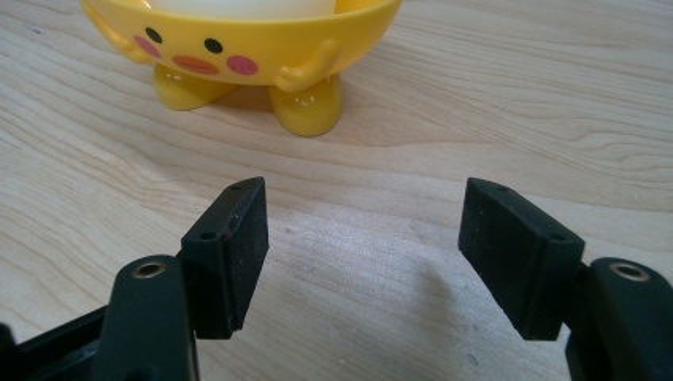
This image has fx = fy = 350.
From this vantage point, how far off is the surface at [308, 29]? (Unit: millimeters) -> 101 mm
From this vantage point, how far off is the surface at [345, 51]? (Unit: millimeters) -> 113 mm
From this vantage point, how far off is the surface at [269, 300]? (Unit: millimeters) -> 112 mm
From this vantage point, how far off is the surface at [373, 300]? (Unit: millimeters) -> 112 mm
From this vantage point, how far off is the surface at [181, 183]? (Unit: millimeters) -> 137 mm
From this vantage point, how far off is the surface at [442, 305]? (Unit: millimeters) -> 111 mm
